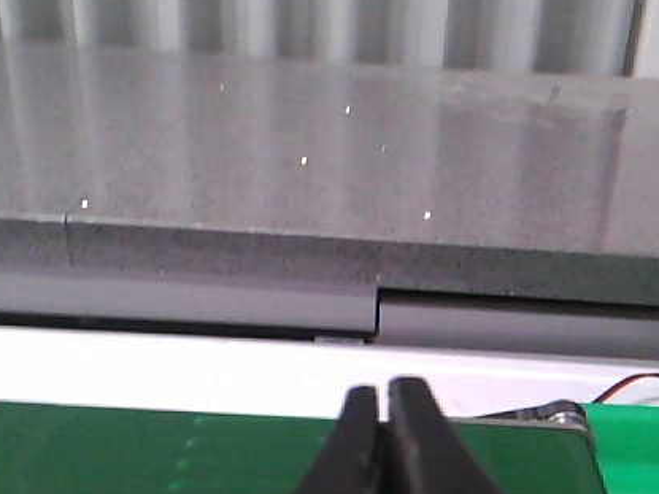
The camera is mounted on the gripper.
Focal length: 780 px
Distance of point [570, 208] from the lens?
Roughly 61.1 centimeters.

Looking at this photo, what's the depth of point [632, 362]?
Roughly 58.5 centimeters.

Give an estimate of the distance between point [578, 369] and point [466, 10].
Roughly 58.1 centimeters.

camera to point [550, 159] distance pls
Roughly 72.3 centimeters.

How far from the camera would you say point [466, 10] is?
Roughly 99.9 centimeters.

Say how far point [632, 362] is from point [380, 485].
Roughly 54.9 centimeters.

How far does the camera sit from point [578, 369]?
Roughly 57.7 centimeters.

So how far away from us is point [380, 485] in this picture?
Roughly 8.7 centimeters.

